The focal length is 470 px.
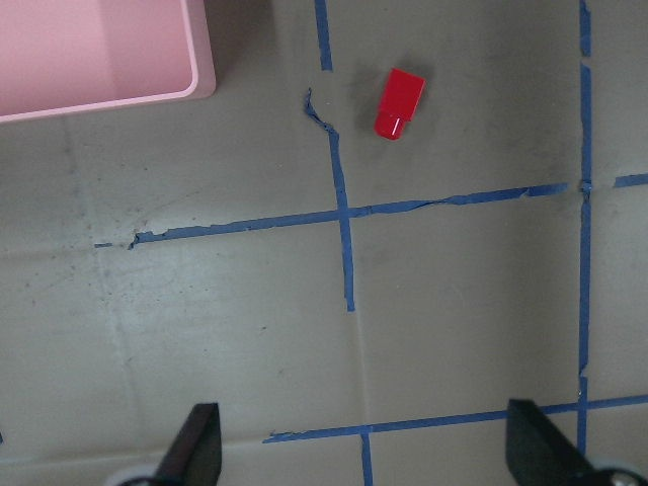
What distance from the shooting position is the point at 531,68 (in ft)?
1.426

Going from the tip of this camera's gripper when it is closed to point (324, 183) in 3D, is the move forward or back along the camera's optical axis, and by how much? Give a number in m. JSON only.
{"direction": "forward", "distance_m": 0.298}

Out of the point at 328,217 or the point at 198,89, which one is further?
the point at 328,217

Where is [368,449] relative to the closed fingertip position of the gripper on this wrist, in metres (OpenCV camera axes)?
(0.035, 0.171, 0.363)

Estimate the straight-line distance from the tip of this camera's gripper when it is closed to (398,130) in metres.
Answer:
0.312

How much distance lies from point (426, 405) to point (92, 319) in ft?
1.200

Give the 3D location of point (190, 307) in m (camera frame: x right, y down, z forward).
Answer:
(-0.140, 0.066, 0.486)

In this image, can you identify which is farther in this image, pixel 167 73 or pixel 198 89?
pixel 167 73

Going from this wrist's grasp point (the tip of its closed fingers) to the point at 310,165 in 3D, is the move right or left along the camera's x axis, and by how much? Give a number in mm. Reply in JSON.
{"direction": "left", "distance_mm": 27}

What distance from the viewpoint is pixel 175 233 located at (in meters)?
0.469

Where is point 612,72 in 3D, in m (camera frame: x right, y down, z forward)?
(0.266, -0.159, 0.435)

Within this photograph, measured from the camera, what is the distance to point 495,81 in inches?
17.21

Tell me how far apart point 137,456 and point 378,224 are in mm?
372

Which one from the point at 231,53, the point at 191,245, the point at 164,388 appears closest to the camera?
the point at 231,53

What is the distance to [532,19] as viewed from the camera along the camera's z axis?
0.425 metres

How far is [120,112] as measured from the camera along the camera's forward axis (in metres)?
0.441

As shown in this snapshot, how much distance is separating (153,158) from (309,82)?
0.542 ft

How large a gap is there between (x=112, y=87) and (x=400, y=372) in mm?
400

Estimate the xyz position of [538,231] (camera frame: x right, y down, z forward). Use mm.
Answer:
(211, -12, 469)

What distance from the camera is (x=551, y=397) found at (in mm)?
509

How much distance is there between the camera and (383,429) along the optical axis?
518mm

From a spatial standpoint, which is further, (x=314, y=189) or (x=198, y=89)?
(x=314, y=189)

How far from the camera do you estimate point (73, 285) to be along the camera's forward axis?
481mm

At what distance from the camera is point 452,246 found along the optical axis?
0.472m

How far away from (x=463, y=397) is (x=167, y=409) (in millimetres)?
321

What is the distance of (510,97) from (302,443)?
1.373ft

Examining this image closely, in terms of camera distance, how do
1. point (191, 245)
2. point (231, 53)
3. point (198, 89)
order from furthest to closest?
point (191, 245), point (231, 53), point (198, 89)
